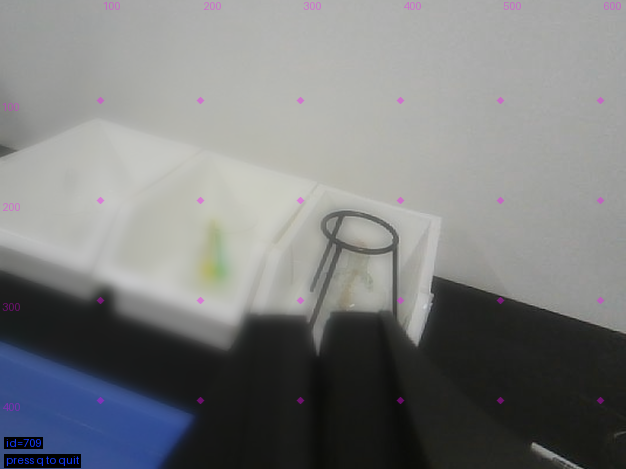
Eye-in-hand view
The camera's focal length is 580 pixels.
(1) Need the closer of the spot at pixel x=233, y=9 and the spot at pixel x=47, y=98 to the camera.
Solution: The spot at pixel x=233, y=9
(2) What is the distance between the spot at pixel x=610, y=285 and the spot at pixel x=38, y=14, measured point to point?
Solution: 33 inches
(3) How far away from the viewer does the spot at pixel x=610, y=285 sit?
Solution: 29 inches
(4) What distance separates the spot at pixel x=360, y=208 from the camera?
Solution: 27 inches
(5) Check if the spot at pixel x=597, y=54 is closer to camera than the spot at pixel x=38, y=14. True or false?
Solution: True
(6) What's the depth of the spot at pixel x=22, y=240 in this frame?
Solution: 23 inches
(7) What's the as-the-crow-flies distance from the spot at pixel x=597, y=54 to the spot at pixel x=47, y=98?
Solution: 29 inches
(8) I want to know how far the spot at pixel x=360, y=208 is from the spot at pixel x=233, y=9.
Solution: 12 inches
